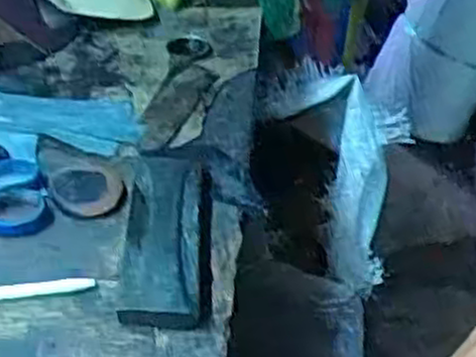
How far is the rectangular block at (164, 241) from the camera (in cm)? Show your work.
Edge pixels: (172, 156), (159, 329)
True span ≈ 12.2 cm
Span in pixels = sqrt((172 - 159)^2 + (329 - 156)^2) = 173 px
Focal length ≈ 790 px
Depth = focal length * true span / span in pixels = 790 * 12.2 / 173 = 55.7 cm
